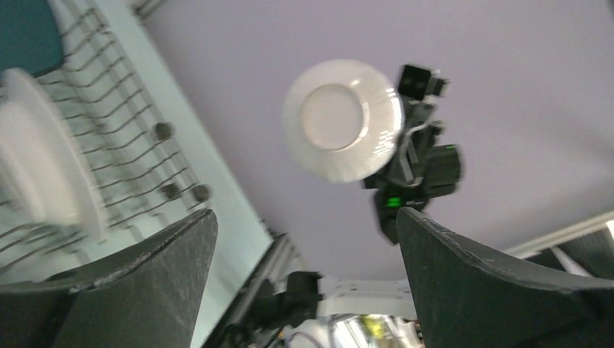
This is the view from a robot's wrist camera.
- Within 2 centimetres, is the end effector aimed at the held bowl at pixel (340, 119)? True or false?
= False.
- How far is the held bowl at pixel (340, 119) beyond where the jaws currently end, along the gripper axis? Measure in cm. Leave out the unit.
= 10.9
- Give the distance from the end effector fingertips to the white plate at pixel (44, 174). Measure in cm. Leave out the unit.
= 24.8
